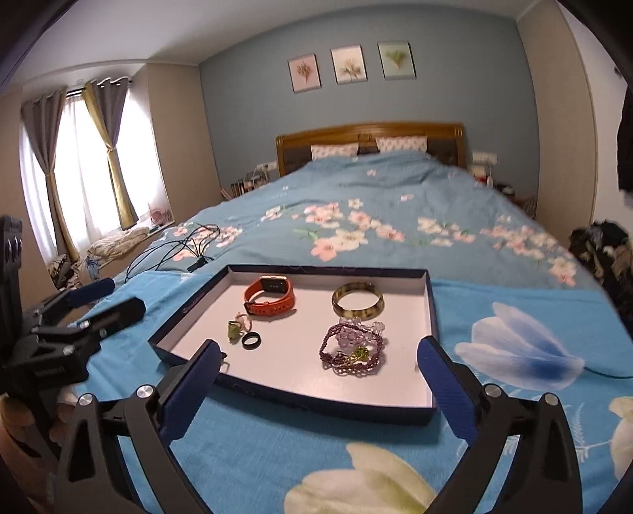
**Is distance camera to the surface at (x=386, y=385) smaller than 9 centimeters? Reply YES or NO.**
NO

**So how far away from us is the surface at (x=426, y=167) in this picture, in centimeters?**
About 150 centimeters.

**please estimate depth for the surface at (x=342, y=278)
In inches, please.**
I'd say 12 inches.

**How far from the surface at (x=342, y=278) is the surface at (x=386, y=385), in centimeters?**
Roughly 16 centimeters.

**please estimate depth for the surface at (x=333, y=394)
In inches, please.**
Roughly 7 inches.

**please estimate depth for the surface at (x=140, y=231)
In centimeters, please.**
Roughly 186 centimeters from the viewpoint.

